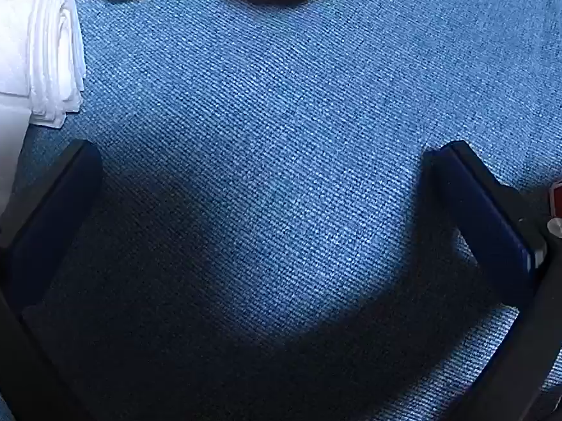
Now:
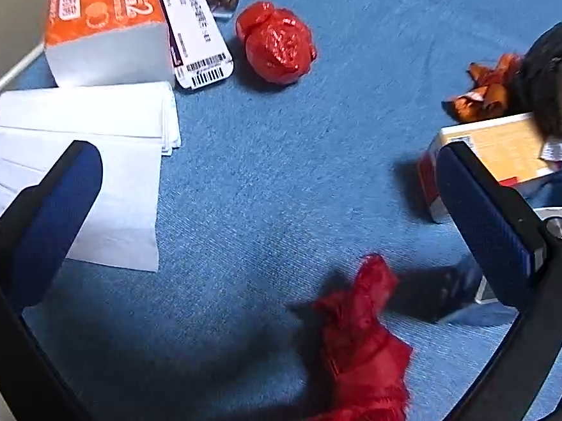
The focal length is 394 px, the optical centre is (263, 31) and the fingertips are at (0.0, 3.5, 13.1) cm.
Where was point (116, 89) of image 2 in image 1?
out of view
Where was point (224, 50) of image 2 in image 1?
out of view
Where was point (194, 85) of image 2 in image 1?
out of view
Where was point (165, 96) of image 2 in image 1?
[49, 3]
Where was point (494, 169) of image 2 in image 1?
out of view
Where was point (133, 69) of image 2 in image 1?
out of view
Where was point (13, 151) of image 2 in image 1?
out of view
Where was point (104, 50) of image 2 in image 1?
out of view
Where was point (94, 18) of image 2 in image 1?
out of view
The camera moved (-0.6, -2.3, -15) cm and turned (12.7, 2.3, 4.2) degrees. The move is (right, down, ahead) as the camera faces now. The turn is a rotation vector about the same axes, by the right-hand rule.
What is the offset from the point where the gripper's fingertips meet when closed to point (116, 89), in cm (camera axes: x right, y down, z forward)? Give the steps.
In image 1: out of view, so can't triangulate
Depth by eye ≈ 25.1 cm
Right of the camera ≈ -10.0 cm
Down from the camera ≈ 3.9 cm
From the fingertips = (right, down, depth) - fingertips = (-10.0, 3.9, 25.1) - (0.0, 3.5, 13.1) = (-10.0, 0.4, 12.0) cm
Between the fingers? no
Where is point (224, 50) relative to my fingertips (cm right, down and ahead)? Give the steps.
In image 1: out of view, so can't triangulate
Depth by eye ≈ 30.3 cm
Right of the camera = (x - centre x) * depth / focal length = (224 - 263) * 30.3 / 394 = -3.0 cm
Down from the camera = (y - centre y) * depth / focal length = (50 - 31) * 30.3 / 394 = 1.5 cm
From the fingertips = (right, down, depth) - fingertips = (-3.0, 1.5, 30.3) - (0.0, 3.5, 13.1) = (-3.0, -2.0, 17.2) cm
Between the fingers? no
